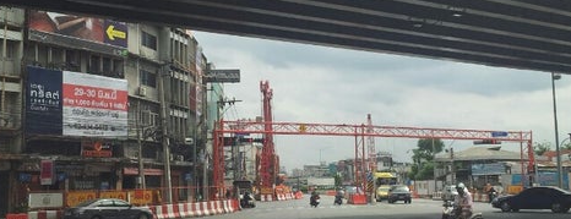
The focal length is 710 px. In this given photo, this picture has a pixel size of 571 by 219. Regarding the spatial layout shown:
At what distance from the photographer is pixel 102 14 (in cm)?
2374

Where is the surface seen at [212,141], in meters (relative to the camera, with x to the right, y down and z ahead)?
(-8.02, 3.50, 77.58)

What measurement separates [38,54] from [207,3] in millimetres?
25321

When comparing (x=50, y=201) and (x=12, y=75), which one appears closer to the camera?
(x=50, y=201)

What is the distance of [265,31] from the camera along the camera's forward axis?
2649 cm

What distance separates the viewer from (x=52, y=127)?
43017mm

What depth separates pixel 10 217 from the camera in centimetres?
3179

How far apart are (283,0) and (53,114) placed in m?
26.3

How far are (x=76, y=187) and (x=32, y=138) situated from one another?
5.66 meters

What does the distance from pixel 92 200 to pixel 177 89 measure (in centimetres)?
2600

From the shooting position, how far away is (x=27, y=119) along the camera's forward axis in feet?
137

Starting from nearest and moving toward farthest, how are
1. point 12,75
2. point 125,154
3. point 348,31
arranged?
point 348,31
point 12,75
point 125,154

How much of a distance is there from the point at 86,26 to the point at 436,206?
1082 inches

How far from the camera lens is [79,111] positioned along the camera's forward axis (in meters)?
44.5

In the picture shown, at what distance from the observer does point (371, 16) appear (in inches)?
963

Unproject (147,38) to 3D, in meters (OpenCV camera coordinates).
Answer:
(-10.45, -5.38, 53.48)

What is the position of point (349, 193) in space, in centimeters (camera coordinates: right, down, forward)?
(655, 862, 7216)

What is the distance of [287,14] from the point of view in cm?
2293

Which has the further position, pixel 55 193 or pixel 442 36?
pixel 55 193

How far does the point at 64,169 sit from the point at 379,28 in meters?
26.9

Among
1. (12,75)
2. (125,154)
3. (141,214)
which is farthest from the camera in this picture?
(125,154)

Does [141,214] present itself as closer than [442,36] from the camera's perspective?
No

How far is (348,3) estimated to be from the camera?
862 inches
